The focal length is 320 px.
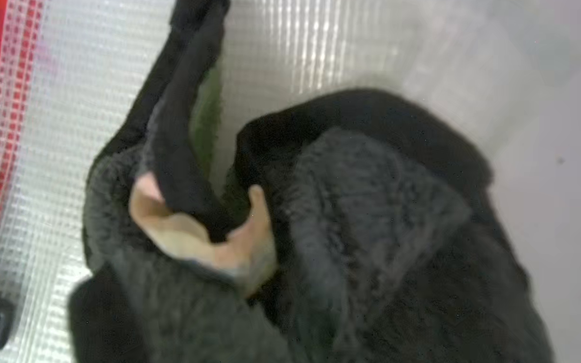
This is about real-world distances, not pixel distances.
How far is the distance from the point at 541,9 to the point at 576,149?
0.132 feet

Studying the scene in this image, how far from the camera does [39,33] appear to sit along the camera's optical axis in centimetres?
9.8

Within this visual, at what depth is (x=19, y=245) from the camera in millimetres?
95

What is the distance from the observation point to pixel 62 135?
0.10 meters

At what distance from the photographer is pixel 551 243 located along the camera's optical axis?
0.11 metres

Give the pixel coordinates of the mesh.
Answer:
(99, 75)

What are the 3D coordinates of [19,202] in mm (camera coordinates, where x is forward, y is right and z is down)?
(96, -94, 7)

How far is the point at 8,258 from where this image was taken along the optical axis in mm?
94

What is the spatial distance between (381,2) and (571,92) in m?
0.06

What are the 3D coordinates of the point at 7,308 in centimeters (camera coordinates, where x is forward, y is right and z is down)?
(9.0, -9.4, 3.9)

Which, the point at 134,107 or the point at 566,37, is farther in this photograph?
the point at 566,37

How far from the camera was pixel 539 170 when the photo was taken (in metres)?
0.11

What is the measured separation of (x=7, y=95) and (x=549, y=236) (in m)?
0.18

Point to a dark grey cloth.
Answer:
(347, 298)

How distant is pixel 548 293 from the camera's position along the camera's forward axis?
112mm

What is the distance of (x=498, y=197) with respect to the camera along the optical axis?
0.362 ft

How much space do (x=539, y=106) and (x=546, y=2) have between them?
0.095ft
